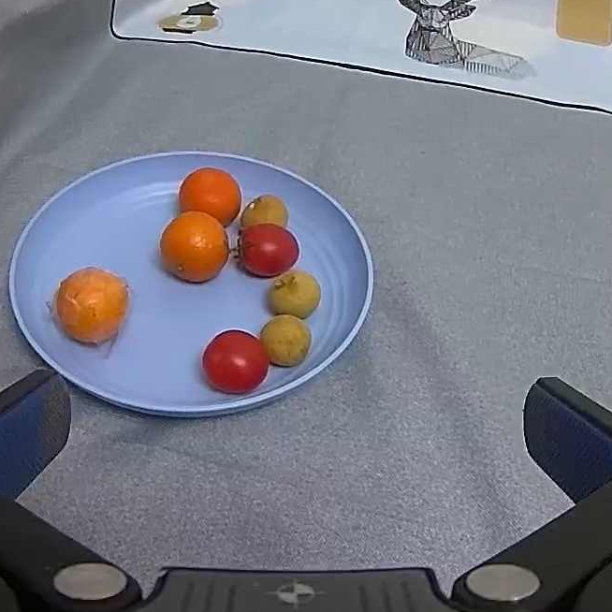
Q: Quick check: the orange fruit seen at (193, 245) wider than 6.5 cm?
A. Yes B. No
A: B
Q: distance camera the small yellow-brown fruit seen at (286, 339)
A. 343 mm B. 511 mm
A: A
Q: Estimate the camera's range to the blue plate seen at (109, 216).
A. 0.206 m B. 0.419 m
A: B
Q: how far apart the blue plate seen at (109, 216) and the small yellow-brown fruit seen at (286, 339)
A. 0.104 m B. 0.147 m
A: B
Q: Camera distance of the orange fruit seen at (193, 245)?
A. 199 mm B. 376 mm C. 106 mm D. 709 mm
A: B
